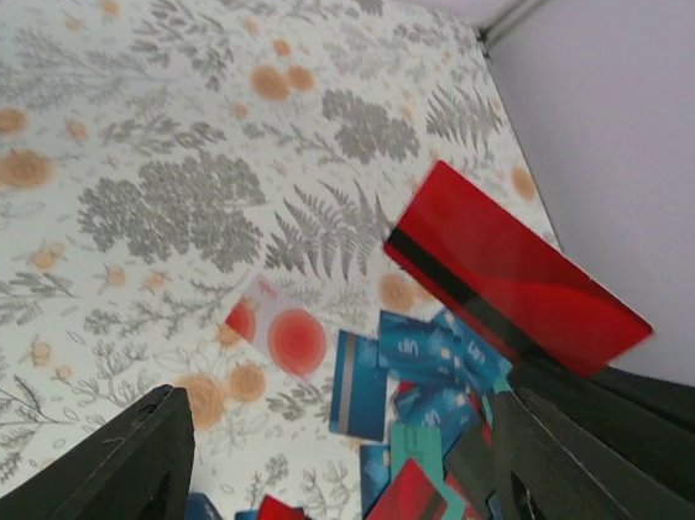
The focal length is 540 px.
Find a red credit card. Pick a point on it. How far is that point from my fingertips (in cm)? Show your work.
Where the fingertips would meet: at (345, 415), depth ≈ 9.5 cm
Red credit card: at (531, 303), depth ≈ 18.1 cm
Ahead = object depth − fingertip depth = 18.1 − 9.5 = 8.6 cm
Right of the fingertips ≈ 6.5 cm
Down from the fingertips ≈ -0.7 cm
Straight-line distance = √(ahead² + right² + down²) = √(8.6² + 6.5² + (-0.7)²) = 10.8 cm
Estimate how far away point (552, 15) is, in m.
0.758
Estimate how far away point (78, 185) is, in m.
0.389
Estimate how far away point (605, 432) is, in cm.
17.2
